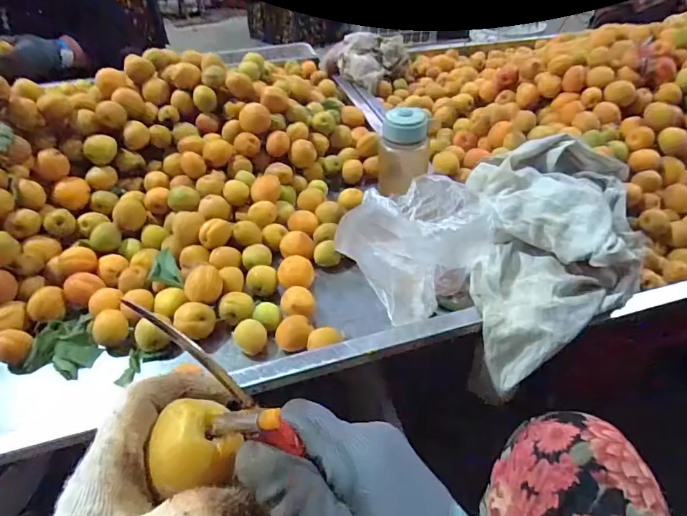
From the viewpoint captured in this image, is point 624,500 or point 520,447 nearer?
point 624,500

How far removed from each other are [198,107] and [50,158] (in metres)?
0.26

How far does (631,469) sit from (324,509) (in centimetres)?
32.8

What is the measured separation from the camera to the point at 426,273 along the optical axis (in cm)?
55.0

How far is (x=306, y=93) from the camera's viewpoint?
0.96m

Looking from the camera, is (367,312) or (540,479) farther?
(367,312)

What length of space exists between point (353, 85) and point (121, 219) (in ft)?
2.26

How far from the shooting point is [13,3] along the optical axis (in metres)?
1.22

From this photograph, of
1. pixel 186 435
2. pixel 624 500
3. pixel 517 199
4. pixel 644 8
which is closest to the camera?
pixel 186 435

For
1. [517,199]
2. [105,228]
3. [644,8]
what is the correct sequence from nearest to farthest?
[517,199], [105,228], [644,8]

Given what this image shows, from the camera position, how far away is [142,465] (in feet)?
0.69

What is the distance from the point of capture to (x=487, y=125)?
85.4 cm

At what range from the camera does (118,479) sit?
0.20 metres

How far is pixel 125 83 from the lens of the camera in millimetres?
808

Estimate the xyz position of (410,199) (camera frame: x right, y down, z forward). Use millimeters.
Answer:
(93, -81, 602)

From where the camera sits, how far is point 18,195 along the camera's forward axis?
0.67 meters

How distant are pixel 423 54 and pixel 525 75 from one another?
0.56 m

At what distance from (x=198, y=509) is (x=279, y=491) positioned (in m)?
0.04

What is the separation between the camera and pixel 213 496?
0.641 feet

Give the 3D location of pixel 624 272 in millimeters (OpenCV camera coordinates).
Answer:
(353, 17, 541)

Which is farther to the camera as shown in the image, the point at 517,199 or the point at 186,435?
the point at 517,199

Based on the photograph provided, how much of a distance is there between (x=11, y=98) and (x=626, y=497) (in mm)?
935

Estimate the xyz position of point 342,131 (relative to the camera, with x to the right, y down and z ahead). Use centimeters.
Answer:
(-0.1, -25.4, 87.9)
